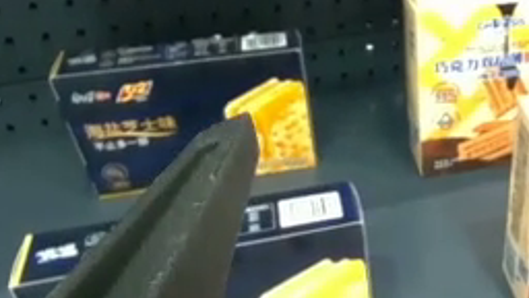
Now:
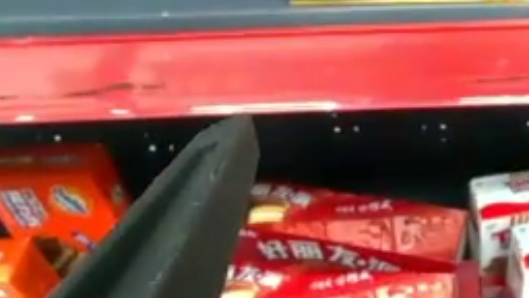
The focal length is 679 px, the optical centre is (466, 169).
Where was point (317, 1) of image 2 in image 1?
out of view
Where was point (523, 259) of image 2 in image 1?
out of view
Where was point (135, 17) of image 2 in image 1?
out of view
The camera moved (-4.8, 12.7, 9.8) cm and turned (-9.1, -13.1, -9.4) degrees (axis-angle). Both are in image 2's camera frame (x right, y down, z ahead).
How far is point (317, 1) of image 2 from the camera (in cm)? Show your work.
Match in image 1: out of view, so can't triangulate
Estimated depth ≈ 33.0 cm
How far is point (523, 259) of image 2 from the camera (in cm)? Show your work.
Match in image 1: out of view, so can't triangulate
Estimated depth ≈ 65.1 cm
